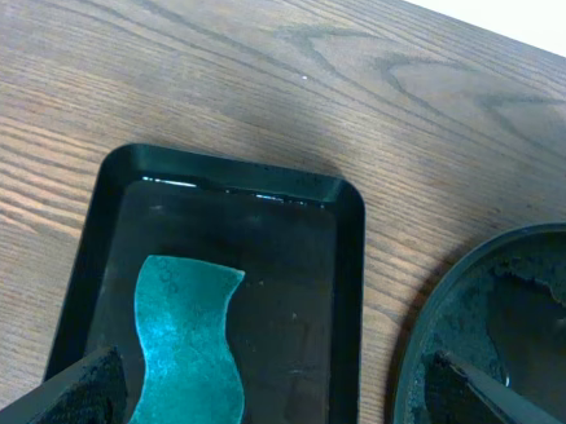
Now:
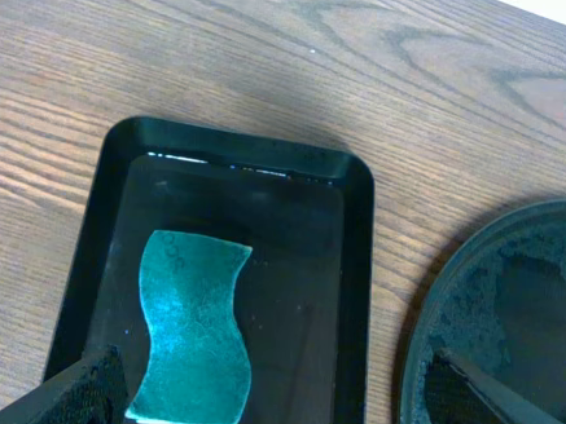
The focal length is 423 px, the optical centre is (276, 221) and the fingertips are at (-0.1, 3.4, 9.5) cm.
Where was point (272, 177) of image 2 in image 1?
[265, 201]
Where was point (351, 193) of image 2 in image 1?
[343, 217]
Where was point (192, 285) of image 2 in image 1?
[185, 310]
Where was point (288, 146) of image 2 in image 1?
[281, 172]
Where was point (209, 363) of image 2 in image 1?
[202, 388]
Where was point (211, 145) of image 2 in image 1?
[206, 170]
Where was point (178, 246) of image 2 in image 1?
[171, 271]
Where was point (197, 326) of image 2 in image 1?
[190, 351]
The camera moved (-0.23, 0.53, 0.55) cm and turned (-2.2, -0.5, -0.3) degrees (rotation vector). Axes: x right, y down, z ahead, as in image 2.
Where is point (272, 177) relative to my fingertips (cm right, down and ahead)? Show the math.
In image 1: (265, 201)
Lens distortion: small
With the camera's turn undone = (265, 201) rotated by (2.2, 0.5, 0.3) degrees = (269, 185)
Disparity in y = 185 - 177 = 8 px, too small to triangulate
Depth by eye ≈ 32.9 cm
Right of the camera = (x - centre x) * depth / focal length = (272 - 276) * 32.9 / 423 = -0.3 cm
Down from the camera = (y - centre y) * depth / focal length = (177 - 221) * 32.9 / 423 = -3.4 cm
From the fingertips = (right, down, depth) - fingertips = (-0.3, -3.4, 32.9) - (-0.1, 3.4, 9.5) = (-0.2, -6.8, 23.4) cm
If I closed now, would that point be between the fingertips? no
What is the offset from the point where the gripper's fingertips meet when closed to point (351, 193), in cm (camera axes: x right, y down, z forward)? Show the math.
In image 1: (343, 217)
Lens distortion: small
With the camera's turn undone = (343, 217) rotated by (2.2, 0.5, 0.3) degrees = (347, 201)
Disparity in y = 201 - 193 = 8 px, too small to triangulate
Depth by eye ≈ 32.9 cm
Right of the camera = (x - centre x) * depth / focal length = (351 - 276) * 32.9 / 423 = 5.8 cm
Down from the camera = (y - centre y) * depth / focal length = (193 - 221) * 32.9 / 423 = -2.2 cm
From the fingertips = (right, down, depth) - fingertips = (5.8, -2.2, 32.9) - (-0.1, 3.4, 9.5) = (5.9, -5.6, 23.4) cm
If I closed now, would that point be between the fingertips? no
